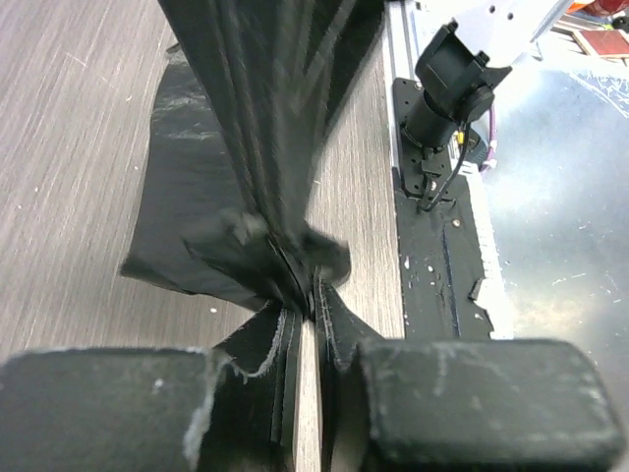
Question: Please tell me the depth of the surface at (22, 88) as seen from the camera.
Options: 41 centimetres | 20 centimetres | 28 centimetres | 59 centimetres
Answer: 41 centimetres

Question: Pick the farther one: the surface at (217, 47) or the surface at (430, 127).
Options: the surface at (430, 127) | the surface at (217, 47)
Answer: the surface at (430, 127)

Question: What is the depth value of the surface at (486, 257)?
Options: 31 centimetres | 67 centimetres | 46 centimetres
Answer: 46 centimetres

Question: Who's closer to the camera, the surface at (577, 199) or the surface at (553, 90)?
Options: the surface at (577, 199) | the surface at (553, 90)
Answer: the surface at (577, 199)

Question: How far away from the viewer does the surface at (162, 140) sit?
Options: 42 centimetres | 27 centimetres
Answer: 42 centimetres

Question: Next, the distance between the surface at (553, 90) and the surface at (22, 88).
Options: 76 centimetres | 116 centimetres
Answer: 76 centimetres

